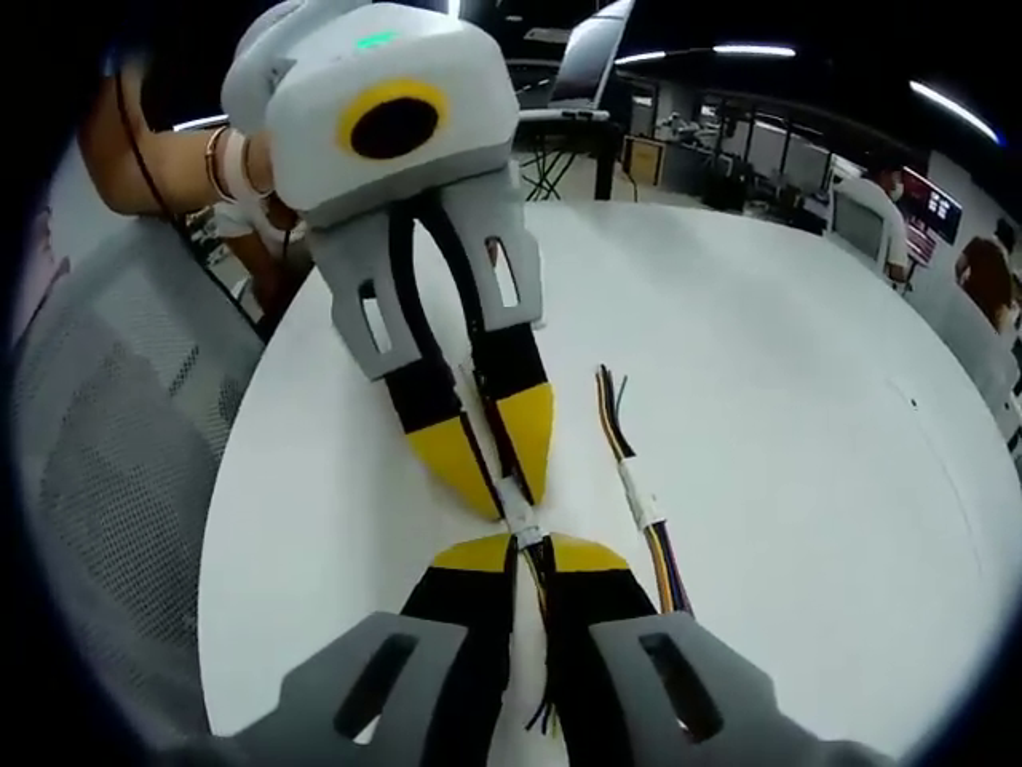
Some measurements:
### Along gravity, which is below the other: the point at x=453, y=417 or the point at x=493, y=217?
It's the point at x=453, y=417.

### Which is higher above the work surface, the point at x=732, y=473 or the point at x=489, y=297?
The point at x=489, y=297 is higher.

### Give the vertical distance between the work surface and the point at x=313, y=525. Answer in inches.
It's 0.0 in up.

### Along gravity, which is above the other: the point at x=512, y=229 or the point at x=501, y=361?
The point at x=512, y=229 is higher.

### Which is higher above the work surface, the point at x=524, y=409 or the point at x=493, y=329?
It's the point at x=493, y=329.

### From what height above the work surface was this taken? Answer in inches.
It's 5.3 in up.

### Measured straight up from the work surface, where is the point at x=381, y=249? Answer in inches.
It's 3.7 in up.

